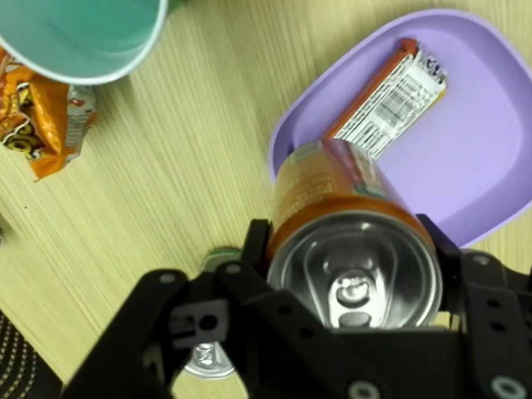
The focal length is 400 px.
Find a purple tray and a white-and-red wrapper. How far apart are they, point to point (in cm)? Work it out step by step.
Purple tray: pixel (492, 138), depth ≈ 31.0 cm
White-and-red wrapper: pixel (392, 102), depth ≈ 27.3 cm
Gap across the image ≈ 9.0 cm
Depth gap = 31.0 - 27.3 = 3.7 cm
Distance = √(gap across the image² + depth gap²) = √(9.0² + 3.7²) = 9.7 cm
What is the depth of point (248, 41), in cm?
29.1
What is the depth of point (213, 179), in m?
0.352
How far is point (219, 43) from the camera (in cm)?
29.3
